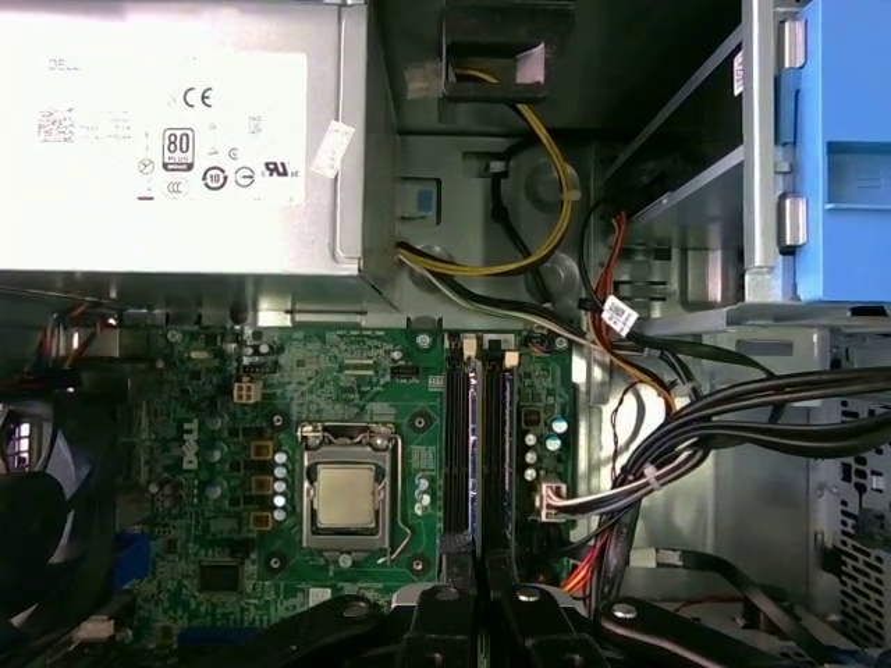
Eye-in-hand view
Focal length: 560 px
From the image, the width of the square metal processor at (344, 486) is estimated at 3 centimetres.
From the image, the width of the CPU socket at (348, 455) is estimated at 4 centimetres.
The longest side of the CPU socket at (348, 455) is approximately 7 centimetres.
